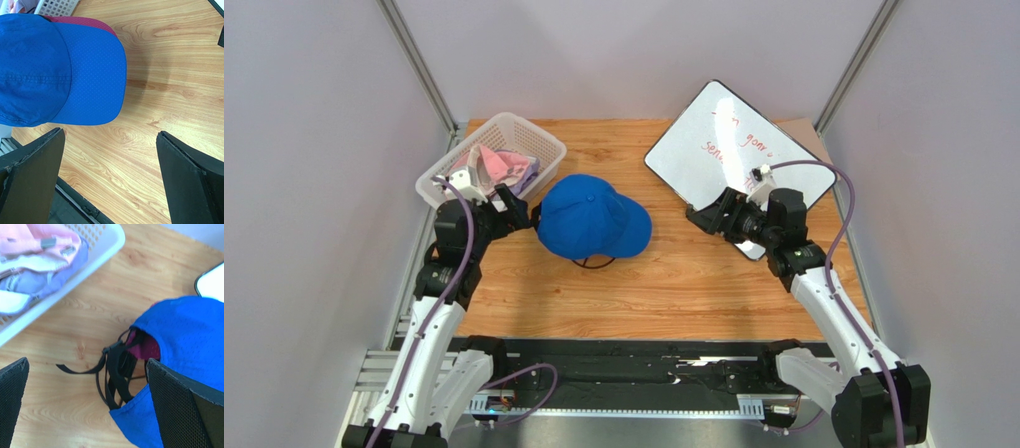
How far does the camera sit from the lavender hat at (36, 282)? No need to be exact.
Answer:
Approx. 29 cm
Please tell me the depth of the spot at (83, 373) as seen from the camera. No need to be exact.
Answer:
Approx. 37 cm
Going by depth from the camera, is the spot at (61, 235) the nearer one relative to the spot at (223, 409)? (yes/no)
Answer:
No
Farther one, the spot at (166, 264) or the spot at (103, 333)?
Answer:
The spot at (166, 264)
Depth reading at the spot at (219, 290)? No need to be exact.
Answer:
Approx. 50 cm
